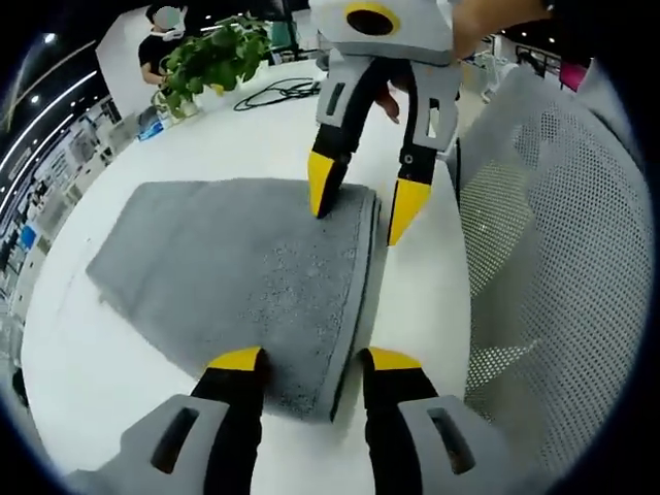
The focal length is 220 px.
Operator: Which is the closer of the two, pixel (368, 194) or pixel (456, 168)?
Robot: pixel (368, 194)
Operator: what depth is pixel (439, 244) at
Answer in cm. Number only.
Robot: 16.2
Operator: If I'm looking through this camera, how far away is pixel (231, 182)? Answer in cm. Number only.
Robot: 20.7
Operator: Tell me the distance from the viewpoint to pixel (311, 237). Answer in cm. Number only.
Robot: 15.5
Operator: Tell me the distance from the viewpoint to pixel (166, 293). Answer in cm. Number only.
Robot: 13.9
